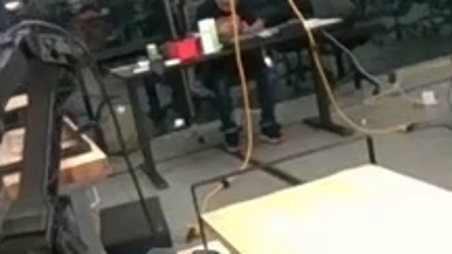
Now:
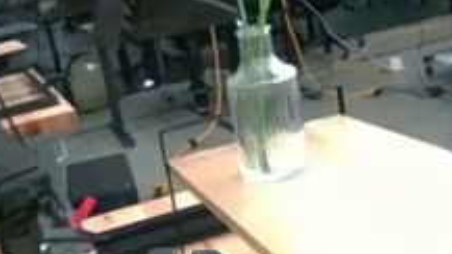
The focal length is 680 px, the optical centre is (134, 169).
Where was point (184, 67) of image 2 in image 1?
[213, 107]
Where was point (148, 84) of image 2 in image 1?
[179, 124]
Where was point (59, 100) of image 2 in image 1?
[91, 147]
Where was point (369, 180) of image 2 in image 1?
[401, 234]
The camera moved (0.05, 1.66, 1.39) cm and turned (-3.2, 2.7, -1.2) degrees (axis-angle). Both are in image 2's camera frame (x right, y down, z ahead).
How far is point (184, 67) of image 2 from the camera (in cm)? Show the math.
In image 1: (213, 107)
Lens distortion: small
Without the rotation = (213, 107) rotated by (3.2, -2.7, 1.2) degrees = (183, 70)
Shift in y = 70 − 67 = 3 px, too small to triangulate
Depth ≈ 435.7 cm
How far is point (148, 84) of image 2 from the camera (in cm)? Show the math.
In image 1: (179, 124)
Lens distortion: small
Without the rotation = (179, 124) rotated by (3.2, -2.7, 1.2) degrees = (148, 86)
Shift in y = 86 − 84 = 2 px, too small to triangulate
Depth ≈ 449.8 cm
